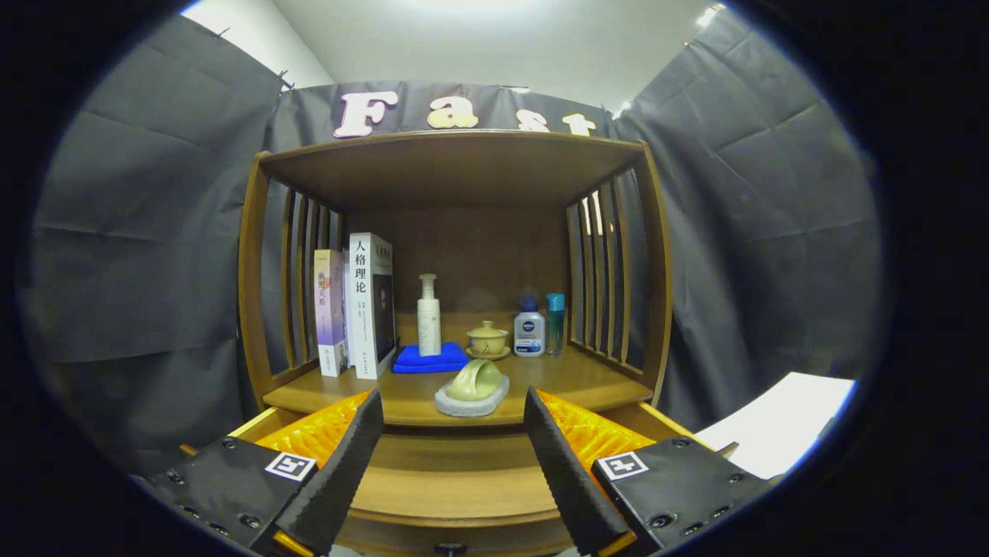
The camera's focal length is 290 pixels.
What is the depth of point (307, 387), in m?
0.375
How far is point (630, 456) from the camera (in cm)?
6.2
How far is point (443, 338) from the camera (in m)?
0.644
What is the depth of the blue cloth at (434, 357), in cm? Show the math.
True size ≈ 12.3 cm
Endpoints: (396, 360), (466, 355)
Size in pixels = √((466 − 396)² + (360 − 355)²) = 70 px
Distance = focal length × true size / size in pixels = 290 × 12.3 / 70 = 51.0 cm
